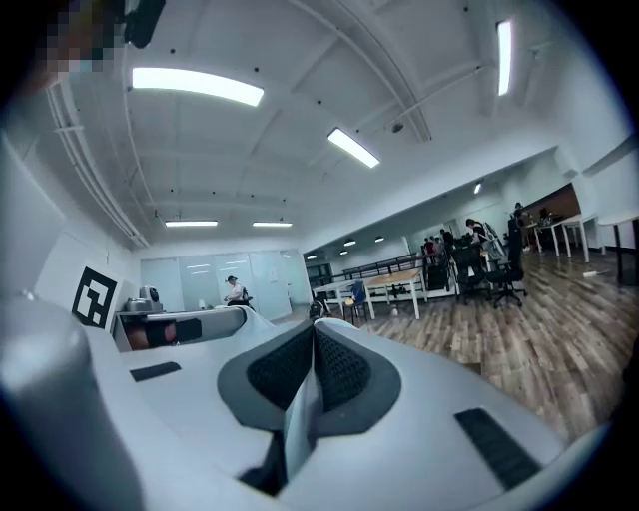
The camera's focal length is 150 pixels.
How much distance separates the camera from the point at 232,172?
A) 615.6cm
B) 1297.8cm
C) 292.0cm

C) 292.0cm

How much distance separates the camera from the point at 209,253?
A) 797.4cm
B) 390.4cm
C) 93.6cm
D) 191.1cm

B) 390.4cm

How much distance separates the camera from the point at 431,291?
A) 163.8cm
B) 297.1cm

B) 297.1cm

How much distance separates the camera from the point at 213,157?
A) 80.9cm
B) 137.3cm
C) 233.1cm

C) 233.1cm

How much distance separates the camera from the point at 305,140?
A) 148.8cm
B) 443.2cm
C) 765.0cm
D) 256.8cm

D) 256.8cm

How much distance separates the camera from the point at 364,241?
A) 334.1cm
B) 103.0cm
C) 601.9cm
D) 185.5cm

C) 601.9cm

